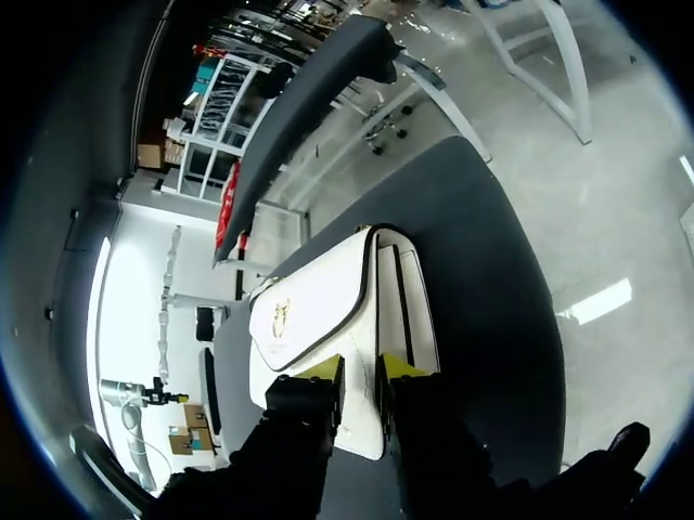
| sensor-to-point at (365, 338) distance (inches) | 4.7 |
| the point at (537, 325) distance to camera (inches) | 3.7 |
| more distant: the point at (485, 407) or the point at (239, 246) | point at (239, 246) |
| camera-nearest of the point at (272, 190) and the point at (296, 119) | point at (296, 119) |
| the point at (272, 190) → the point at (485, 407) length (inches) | 141.6 |
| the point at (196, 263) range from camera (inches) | 114.5 |
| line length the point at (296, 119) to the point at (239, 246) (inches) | 138.9 |
